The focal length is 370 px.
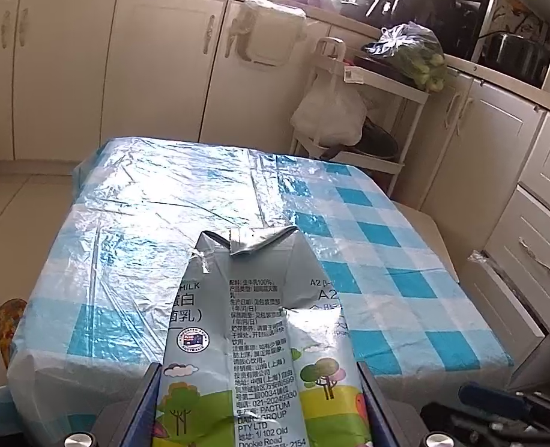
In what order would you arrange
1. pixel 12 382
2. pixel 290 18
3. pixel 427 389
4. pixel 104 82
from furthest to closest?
pixel 104 82 → pixel 290 18 → pixel 427 389 → pixel 12 382

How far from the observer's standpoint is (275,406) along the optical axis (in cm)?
9.2

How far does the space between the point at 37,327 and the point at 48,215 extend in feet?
3.38

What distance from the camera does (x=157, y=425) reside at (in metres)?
0.09

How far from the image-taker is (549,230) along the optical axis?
2.362ft

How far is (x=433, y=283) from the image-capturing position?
0.45m

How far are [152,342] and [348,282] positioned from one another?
229 millimetres

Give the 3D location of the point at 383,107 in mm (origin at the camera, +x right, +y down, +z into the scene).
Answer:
(429, -467, 1371)

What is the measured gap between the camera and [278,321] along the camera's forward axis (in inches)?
4.61

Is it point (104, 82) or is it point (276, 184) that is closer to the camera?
point (276, 184)

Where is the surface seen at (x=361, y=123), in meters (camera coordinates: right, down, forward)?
(0.277, -0.327, 1.145)

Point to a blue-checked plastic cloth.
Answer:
(199, 223)

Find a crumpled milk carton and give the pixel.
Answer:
(259, 379)

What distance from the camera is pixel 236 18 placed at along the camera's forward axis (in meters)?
1.10

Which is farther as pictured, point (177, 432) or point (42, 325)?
point (42, 325)

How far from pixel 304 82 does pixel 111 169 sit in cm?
93.2

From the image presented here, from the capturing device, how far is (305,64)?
122.0 cm

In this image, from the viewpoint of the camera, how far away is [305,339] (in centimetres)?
11.0

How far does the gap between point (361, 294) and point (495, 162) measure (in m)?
0.80
